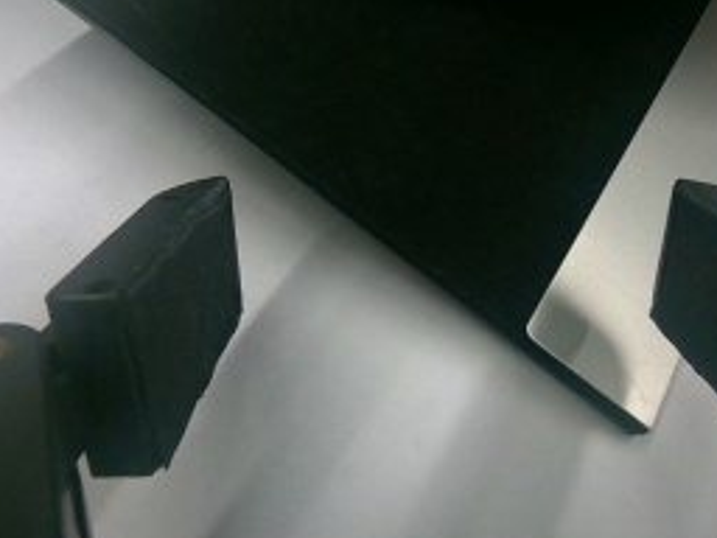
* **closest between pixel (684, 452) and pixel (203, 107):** pixel (684, 452)
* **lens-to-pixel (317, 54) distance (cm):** 13.2
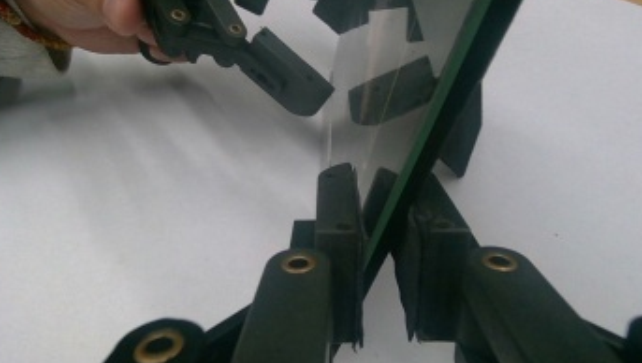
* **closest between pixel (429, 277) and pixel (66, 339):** pixel (429, 277)
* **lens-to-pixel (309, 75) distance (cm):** 17.7
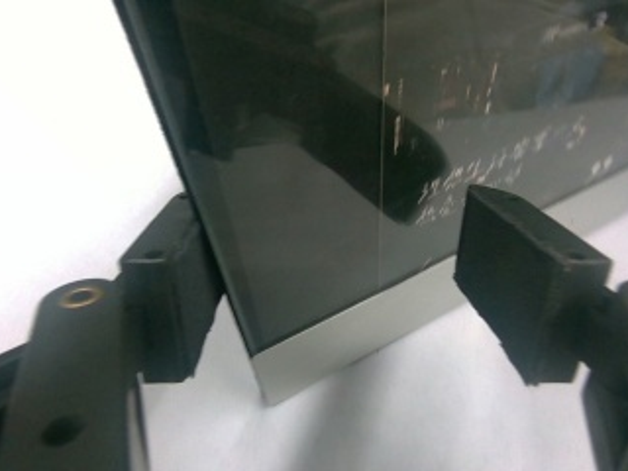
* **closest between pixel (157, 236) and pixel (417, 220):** pixel (157, 236)
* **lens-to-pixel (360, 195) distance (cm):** 9.0
